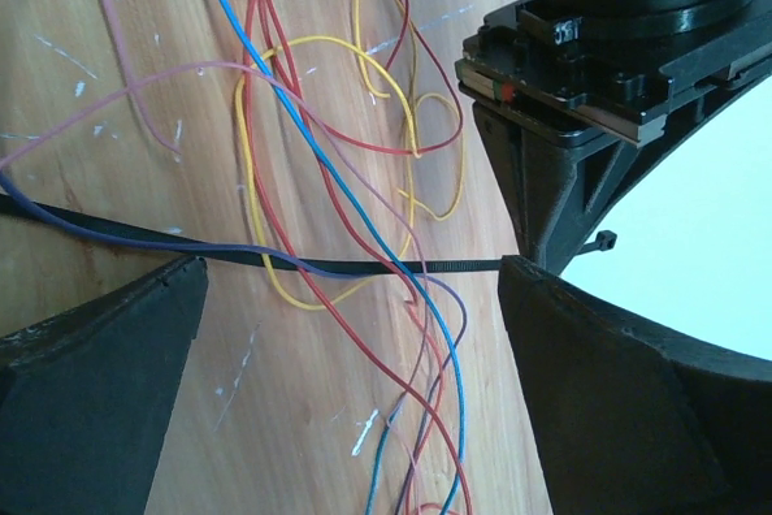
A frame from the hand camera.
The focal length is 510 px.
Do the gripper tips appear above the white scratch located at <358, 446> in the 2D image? yes
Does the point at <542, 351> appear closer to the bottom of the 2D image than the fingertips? yes
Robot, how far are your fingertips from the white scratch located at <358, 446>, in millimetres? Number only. 119
